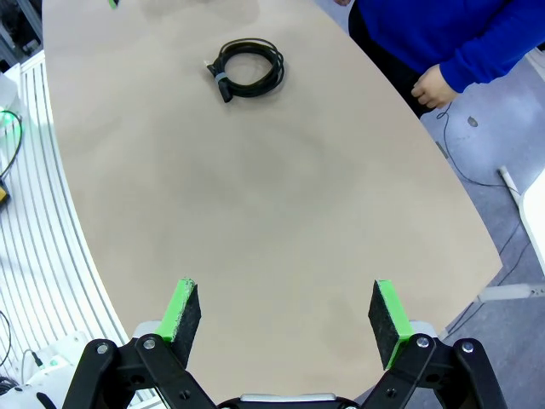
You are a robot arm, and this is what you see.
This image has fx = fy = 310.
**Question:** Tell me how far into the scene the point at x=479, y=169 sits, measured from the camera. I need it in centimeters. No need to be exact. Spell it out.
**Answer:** one hundred fifty-five centimetres

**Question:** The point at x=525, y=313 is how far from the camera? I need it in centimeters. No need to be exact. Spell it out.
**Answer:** one hundred thirty-five centimetres

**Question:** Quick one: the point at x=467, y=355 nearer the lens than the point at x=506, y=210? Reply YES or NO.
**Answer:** YES

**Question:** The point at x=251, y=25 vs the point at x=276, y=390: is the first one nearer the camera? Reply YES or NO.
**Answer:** NO

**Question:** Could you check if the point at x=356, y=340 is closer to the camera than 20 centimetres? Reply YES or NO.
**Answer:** NO

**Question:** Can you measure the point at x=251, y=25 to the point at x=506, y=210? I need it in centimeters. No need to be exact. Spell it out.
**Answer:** one hundred eighty centimetres

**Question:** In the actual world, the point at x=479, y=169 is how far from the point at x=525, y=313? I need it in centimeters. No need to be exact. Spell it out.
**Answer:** ninety-six centimetres

